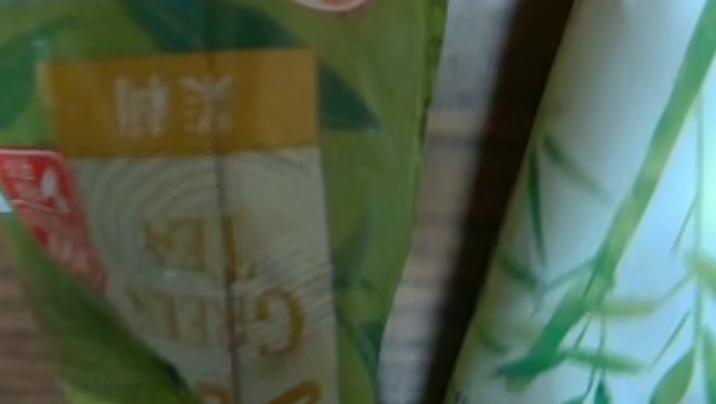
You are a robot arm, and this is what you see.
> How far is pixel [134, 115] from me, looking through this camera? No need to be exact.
74 millimetres
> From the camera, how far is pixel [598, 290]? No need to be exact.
84 millimetres
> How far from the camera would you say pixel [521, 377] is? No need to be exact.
93 millimetres
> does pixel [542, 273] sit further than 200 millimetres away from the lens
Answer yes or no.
no
